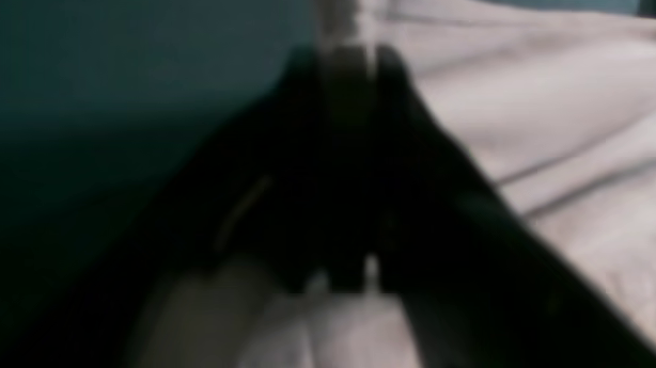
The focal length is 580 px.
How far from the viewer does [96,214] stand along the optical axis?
153 mm

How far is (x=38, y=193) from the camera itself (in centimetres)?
14.4

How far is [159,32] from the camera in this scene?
0.533 ft

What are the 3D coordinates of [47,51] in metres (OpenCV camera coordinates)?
(-0.069, -0.033, 0.144)

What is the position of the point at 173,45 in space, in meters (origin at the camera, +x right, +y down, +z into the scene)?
(-0.044, -0.040, 0.166)

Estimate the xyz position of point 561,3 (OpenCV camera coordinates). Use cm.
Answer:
(13.2, -10.2, 31.8)

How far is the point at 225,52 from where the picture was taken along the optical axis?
0.177m

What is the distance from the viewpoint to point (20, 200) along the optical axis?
5.56 inches

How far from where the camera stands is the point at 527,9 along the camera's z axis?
29.2cm

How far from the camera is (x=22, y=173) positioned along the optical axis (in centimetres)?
14.1

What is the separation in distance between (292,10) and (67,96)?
0.081 m

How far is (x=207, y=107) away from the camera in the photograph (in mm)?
173

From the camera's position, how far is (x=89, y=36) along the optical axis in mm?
150
